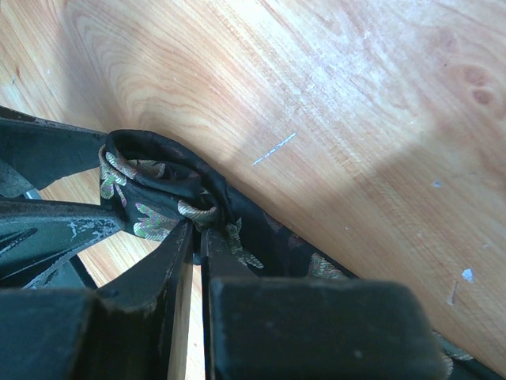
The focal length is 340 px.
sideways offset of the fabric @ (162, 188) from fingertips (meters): 0.014 to the left
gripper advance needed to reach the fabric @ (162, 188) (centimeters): 0.5
